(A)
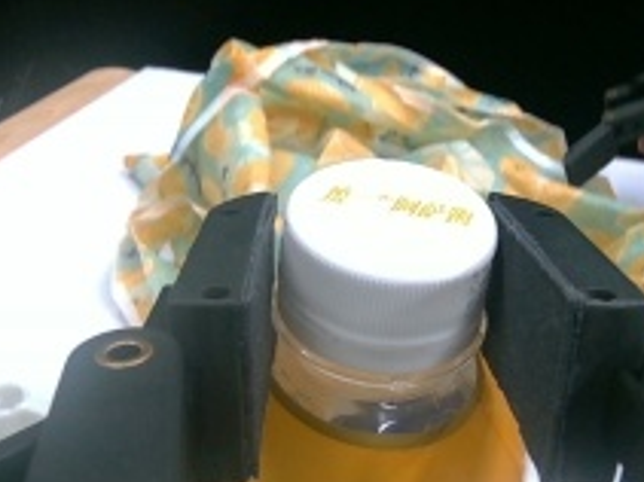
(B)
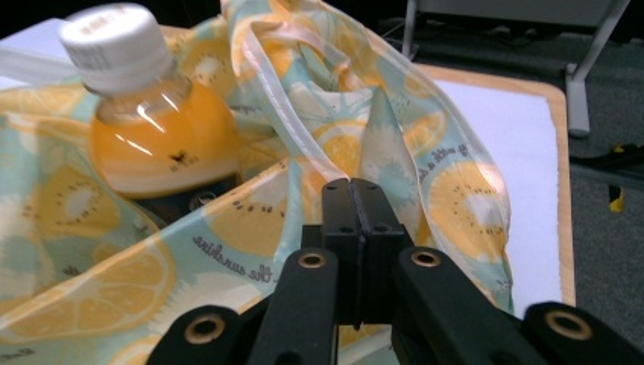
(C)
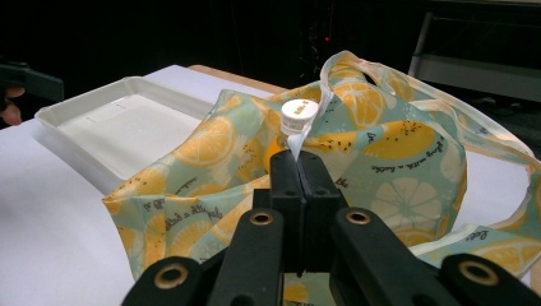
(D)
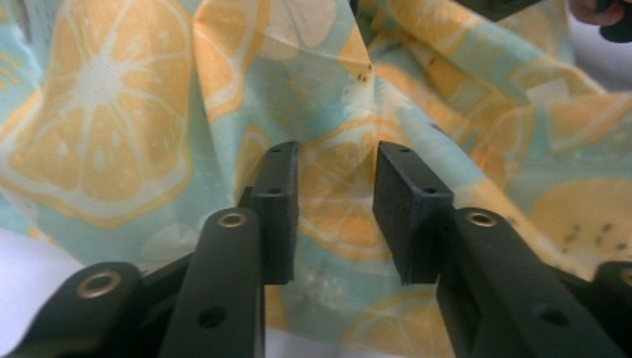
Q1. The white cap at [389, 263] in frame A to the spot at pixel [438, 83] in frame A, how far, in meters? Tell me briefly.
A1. My estimate is 0.389 m.

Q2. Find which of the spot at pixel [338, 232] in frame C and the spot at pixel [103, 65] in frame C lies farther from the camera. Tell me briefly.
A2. It's the spot at pixel [103, 65] in frame C.

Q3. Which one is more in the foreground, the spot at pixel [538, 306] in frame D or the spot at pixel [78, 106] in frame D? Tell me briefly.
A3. The spot at pixel [538, 306] in frame D is nearer the lens.

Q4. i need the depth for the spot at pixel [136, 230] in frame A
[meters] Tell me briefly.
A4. 0.350 m or so.

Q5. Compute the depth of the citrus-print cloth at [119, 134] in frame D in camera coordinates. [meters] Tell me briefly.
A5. It's roughly 0.111 m from the lens.

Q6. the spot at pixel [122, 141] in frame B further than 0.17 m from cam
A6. no

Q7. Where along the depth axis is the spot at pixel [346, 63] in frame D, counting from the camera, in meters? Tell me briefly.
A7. It's about 0.109 m away.

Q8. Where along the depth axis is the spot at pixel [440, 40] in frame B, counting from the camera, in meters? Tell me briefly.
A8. Looks like 1.802 m.

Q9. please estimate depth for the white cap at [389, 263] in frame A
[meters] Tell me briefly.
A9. Somewhere near 0.085 m.

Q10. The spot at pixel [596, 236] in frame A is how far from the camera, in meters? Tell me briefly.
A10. 0.332 m.

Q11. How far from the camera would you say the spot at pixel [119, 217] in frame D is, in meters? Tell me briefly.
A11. Around 0.099 m.

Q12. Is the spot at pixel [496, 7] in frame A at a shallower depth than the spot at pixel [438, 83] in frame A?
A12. no

